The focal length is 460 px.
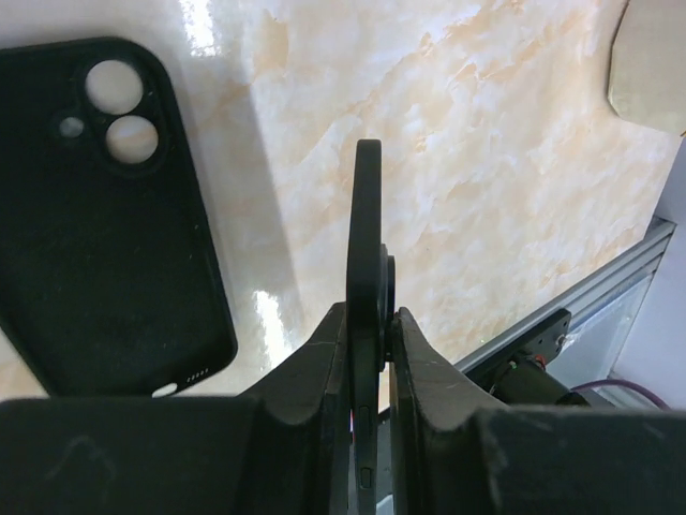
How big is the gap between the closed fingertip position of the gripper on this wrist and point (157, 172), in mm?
95

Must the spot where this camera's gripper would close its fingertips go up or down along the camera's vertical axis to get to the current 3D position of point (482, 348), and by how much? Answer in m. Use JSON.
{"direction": "down", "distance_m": 0.062}

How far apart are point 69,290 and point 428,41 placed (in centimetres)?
18.5

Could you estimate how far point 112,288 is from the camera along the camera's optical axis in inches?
7.28

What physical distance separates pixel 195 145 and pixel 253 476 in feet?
0.528

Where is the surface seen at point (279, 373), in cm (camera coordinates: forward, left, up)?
(9.1, 1.2, -2.3)

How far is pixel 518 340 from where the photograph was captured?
0.434 metres

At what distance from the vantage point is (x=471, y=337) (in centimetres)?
38.9

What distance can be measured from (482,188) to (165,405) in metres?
0.287

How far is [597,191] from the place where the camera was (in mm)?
390

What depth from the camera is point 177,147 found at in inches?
6.77

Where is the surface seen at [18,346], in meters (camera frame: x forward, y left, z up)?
(0.172, 0.117, -0.032)

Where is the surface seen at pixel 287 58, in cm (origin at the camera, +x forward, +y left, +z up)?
(18.3, 2.1, 7.8)

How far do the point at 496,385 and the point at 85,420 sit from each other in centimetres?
44.2

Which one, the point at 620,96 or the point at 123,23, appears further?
the point at 620,96

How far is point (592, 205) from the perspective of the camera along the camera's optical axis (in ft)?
1.304

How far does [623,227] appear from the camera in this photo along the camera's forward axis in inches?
18.31

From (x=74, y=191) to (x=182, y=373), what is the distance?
4.04 inches

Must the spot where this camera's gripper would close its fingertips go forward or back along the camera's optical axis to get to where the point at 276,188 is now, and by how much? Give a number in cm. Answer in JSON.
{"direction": "forward", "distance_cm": 6.0}

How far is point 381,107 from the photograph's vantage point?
0.720 feet

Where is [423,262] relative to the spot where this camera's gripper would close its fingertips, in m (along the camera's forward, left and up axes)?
(0.149, -0.044, 0.016)

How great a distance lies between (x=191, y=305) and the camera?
8.25 inches

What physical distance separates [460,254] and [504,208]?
46 millimetres

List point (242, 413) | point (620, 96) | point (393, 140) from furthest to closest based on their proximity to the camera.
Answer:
point (620, 96), point (393, 140), point (242, 413)

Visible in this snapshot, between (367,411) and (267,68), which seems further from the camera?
(267,68)

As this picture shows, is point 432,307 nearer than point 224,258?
No

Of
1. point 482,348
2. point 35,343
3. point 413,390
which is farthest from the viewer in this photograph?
point 482,348
